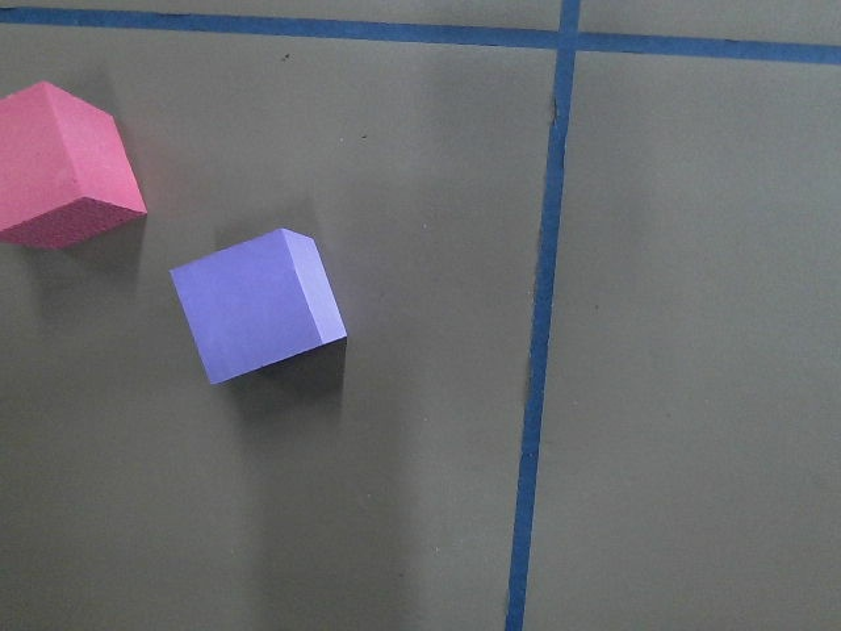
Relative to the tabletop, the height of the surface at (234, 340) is 6 centimetres.
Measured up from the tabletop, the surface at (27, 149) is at 6 centimetres.
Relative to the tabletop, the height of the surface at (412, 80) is 0 centimetres.
